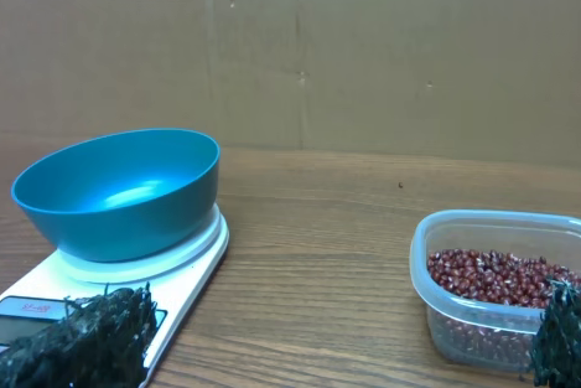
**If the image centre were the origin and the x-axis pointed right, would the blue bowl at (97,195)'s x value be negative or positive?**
negative

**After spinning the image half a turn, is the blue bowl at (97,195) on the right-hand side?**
yes

